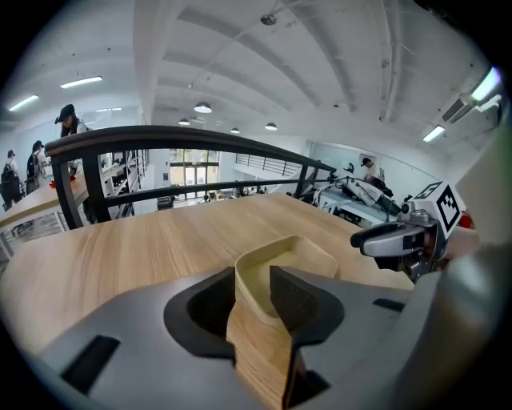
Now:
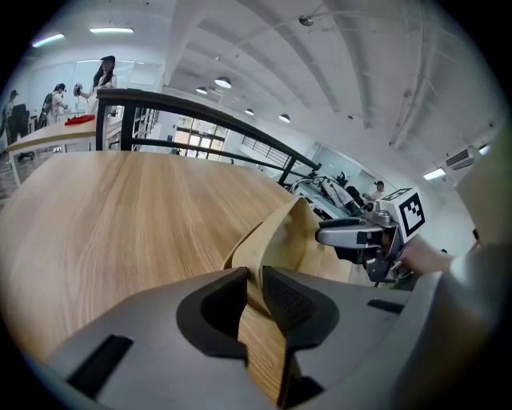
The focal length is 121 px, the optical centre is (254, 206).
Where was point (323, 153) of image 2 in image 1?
[317, 149]
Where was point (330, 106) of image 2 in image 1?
[311, 102]
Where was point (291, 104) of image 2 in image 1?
[273, 112]
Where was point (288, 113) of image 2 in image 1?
[273, 121]
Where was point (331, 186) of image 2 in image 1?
[357, 186]
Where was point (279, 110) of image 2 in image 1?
[263, 120]
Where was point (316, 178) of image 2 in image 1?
[338, 181]
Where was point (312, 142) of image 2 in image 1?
[304, 142]
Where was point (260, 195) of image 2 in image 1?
[315, 243]
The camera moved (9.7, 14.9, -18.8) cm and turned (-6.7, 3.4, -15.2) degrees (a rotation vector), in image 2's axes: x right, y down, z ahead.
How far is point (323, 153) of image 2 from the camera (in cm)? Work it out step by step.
In image 1: (317, 149)
Lens distortion: too large to triangulate
Depth ≈ 522.0 cm
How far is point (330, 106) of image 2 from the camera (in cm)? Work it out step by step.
In image 1: (311, 102)
Lens distortion: too large to triangulate
Depth ≈ 356.3 cm
